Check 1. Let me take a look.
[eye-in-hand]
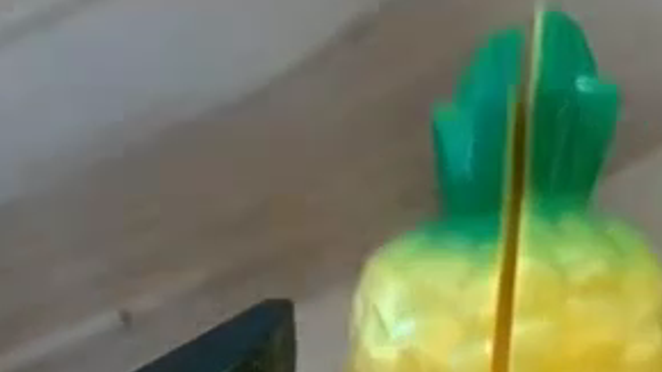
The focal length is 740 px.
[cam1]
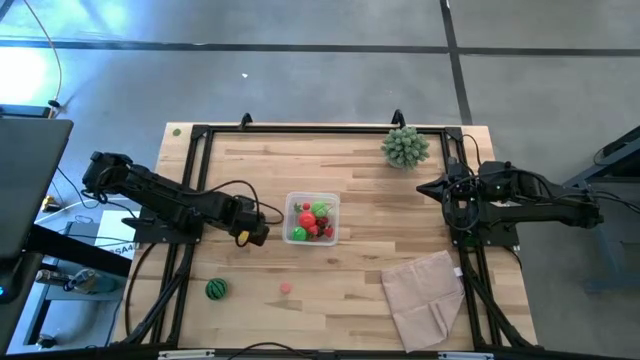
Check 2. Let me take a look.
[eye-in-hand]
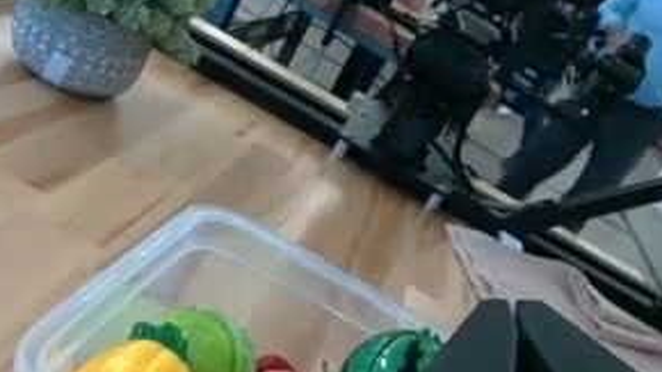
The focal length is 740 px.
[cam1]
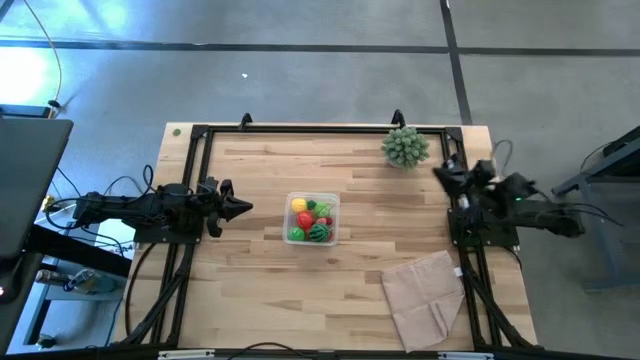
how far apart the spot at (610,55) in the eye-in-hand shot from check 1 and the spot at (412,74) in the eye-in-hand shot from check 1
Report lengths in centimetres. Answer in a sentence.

The distance is about 3.2 cm.

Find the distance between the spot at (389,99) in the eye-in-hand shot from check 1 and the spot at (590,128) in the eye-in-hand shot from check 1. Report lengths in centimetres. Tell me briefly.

roughly 3.4 cm

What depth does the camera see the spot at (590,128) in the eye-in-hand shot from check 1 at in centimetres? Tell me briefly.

Maybe 9.5 cm.

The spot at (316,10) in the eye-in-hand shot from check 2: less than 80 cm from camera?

No.

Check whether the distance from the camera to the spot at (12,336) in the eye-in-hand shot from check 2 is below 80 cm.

Yes.

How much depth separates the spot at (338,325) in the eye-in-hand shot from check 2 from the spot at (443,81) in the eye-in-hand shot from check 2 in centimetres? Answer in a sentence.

The spot at (443,81) in the eye-in-hand shot from check 2 is 33.1 cm farther back.

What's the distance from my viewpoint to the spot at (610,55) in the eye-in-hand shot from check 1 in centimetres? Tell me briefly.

About 11.2 cm from the camera.

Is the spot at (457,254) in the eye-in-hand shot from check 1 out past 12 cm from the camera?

No.

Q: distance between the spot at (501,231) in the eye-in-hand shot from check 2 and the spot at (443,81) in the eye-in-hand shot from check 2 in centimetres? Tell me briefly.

Estimated: 17.1 cm.

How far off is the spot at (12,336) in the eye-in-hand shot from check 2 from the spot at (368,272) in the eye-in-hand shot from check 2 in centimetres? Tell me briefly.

Best guess: 26.6 cm.

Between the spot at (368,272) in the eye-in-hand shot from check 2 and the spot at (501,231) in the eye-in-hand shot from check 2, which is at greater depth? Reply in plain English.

Probably the spot at (501,231) in the eye-in-hand shot from check 2.

